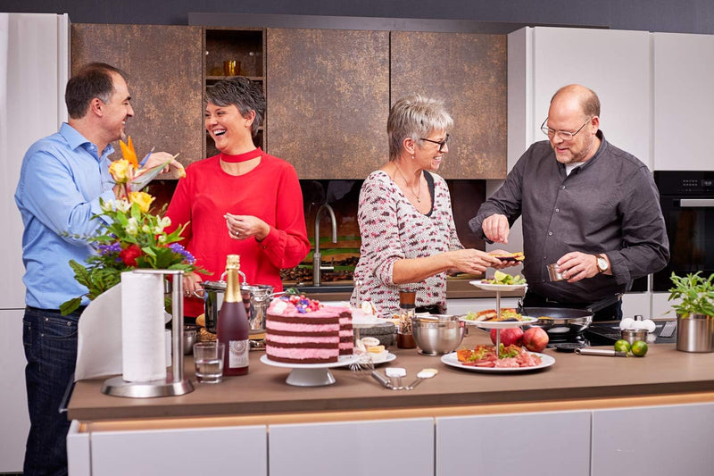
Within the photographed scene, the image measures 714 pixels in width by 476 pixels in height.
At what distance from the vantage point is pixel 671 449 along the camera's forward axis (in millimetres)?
1962

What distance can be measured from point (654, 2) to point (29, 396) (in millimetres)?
4327

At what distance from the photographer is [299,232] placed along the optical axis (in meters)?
2.93

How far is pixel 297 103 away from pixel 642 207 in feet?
6.50

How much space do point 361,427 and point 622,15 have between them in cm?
400

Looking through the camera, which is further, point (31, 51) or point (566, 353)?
point (31, 51)

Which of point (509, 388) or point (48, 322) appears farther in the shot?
point (48, 322)

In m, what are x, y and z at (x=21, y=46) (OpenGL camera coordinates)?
(-1.62, 0.92, -3.76)

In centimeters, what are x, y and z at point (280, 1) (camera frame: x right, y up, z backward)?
(-44, 138, -453)

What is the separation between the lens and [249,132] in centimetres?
299

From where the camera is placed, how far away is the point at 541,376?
2.00 m

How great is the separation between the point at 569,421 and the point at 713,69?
3.23 m

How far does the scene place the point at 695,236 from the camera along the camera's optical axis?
14.4 feet

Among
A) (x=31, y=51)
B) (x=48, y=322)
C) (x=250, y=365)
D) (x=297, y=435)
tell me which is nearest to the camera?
(x=297, y=435)

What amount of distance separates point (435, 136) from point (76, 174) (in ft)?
4.07

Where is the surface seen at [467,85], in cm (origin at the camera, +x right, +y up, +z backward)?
(62, 86, -438)

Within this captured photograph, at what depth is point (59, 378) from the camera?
2.56 meters

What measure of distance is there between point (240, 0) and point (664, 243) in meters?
2.79

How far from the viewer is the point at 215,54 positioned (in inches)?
176

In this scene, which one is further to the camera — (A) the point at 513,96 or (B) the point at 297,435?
(A) the point at 513,96

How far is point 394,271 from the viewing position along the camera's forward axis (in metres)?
2.63

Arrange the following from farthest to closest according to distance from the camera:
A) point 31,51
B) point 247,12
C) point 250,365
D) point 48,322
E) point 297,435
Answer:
point 247,12 → point 31,51 → point 48,322 → point 250,365 → point 297,435

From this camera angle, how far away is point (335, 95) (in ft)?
13.9
